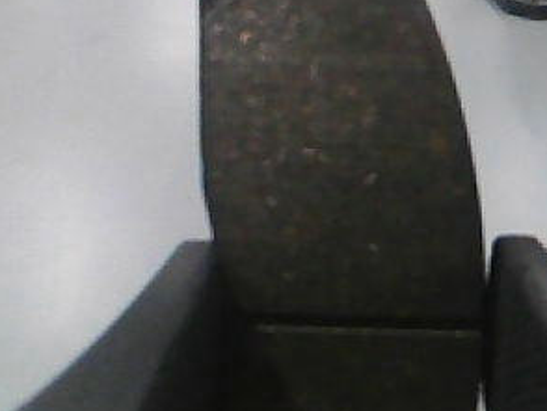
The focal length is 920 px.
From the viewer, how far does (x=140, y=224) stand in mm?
1866

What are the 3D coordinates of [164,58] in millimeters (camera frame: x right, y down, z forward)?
(-296, -397, 2489)

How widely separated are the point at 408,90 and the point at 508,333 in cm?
3.2

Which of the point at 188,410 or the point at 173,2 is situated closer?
the point at 188,410

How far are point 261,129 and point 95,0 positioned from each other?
112.18 inches

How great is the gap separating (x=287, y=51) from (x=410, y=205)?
0.025 meters

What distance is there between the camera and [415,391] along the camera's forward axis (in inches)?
4.79

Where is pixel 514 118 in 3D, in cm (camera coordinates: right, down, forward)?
(58.5, -20.8, 218.8)

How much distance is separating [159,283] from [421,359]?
3.7 centimetres

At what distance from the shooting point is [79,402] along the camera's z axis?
8.9 cm

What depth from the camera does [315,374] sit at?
0.120 metres

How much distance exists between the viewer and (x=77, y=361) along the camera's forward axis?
9.4 centimetres

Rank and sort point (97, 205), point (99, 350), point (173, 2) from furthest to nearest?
1. point (173, 2)
2. point (97, 205)
3. point (99, 350)

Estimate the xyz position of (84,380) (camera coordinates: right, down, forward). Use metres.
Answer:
(-0.018, 0.016, 0.094)

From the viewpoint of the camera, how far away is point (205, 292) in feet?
0.336

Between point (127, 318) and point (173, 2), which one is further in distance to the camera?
point (173, 2)

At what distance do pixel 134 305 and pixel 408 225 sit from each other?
0.035m

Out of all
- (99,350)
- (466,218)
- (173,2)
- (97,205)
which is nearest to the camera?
(99,350)

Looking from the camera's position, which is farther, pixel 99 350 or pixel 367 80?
pixel 367 80

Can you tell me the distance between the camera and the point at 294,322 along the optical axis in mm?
119

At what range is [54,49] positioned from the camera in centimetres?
255.7

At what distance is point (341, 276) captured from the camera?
117mm

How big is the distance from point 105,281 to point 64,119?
2.075ft
